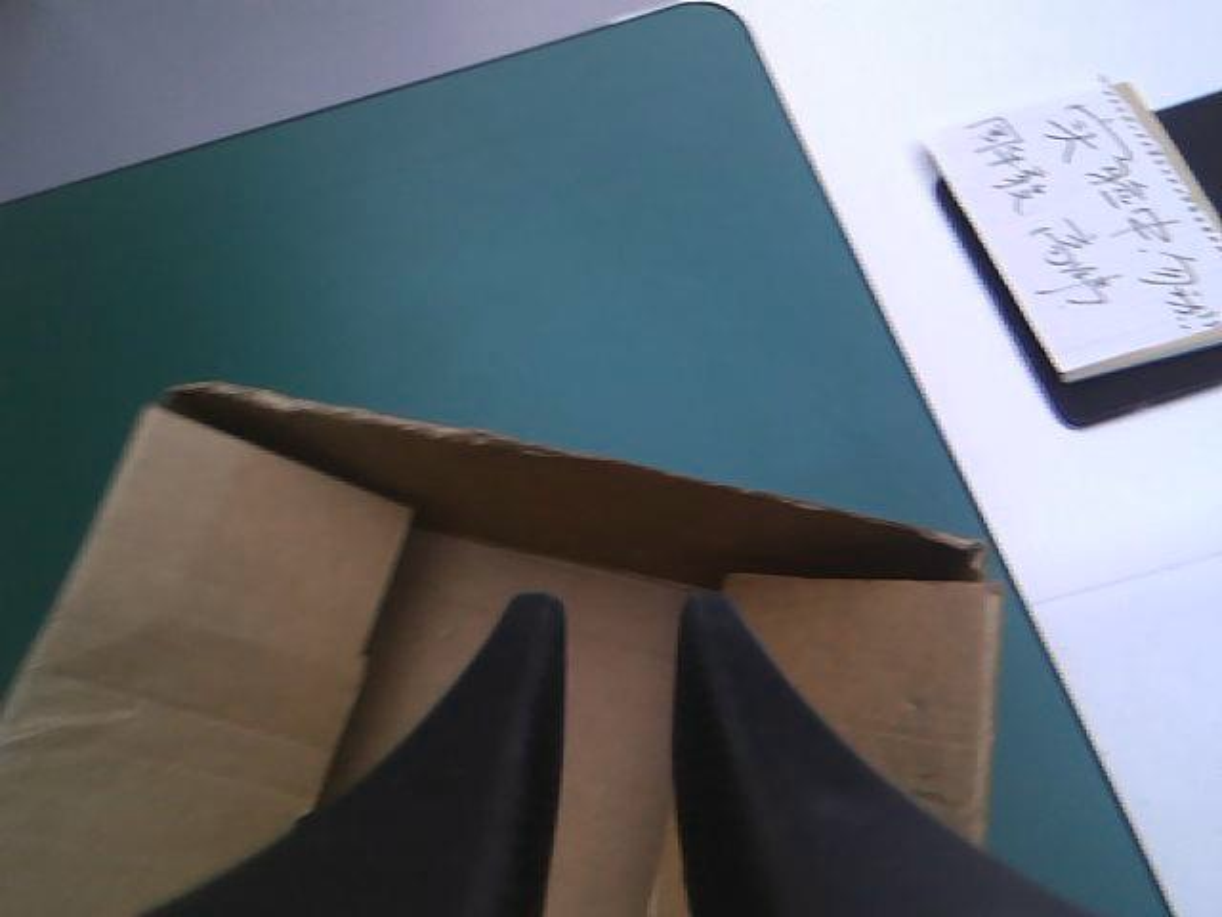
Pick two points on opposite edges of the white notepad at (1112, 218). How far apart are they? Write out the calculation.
Physical size ≈ 10.5 cm
Endpoints: (1004, 283), (1189, 172)
Apparent size = √((1189 - 1004)² + (283 - 172)²) = 216 px
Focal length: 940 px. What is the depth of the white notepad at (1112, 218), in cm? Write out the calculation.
Depth = focal length · physical size / apparent size = 940 · 10.5 / 216 = 45.7 cm
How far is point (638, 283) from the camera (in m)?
0.465
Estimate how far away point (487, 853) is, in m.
0.066
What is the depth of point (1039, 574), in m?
0.385
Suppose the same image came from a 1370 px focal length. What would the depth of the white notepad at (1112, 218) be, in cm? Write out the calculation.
Depth = focal length · physical size / apparent size = 1370 · 10.5 / 216 = 66.6 cm
